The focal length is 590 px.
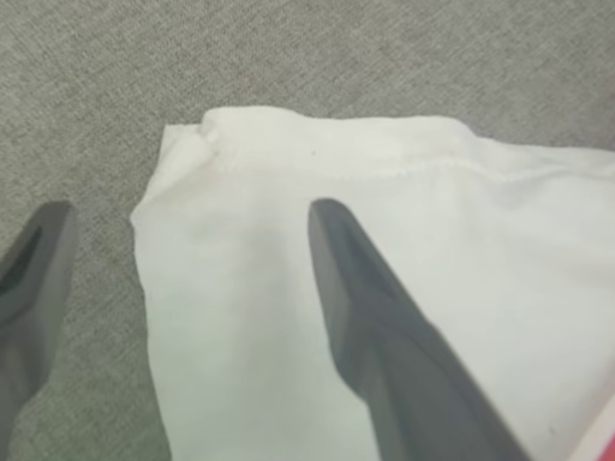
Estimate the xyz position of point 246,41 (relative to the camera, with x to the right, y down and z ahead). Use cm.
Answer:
(-1.7, -5.3, 16.1)

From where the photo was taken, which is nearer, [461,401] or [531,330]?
[461,401]

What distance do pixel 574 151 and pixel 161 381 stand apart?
0.124m

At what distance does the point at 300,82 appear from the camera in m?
0.162

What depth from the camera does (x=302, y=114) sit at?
159 millimetres

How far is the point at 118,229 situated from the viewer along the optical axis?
5.43 inches

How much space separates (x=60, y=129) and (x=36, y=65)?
20 mm

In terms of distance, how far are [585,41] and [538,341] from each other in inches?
3.94

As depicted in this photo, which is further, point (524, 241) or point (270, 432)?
point (524, 241)

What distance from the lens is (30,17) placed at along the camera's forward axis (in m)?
0.147

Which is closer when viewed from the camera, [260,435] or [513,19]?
[260,435]

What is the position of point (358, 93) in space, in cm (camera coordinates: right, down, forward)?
(1.4, -3.8, 16.5)

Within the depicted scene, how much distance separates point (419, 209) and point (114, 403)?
8.7cm

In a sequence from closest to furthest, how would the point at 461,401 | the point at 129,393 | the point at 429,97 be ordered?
1. the point at 461,401
2. the point at 129,393
3. the point at 429,97

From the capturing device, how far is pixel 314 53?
0.165 meters

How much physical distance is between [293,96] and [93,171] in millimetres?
57

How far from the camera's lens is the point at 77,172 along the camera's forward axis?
0.139 metres

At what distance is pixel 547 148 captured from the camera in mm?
172

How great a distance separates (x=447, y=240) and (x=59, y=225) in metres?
0.098

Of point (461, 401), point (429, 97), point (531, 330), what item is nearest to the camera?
point (461, 401)

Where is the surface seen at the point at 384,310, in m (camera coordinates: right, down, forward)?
(0.010, 0.011, 0.083)

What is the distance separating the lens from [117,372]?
13.0 centimetres

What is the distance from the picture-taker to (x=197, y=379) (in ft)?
0.436
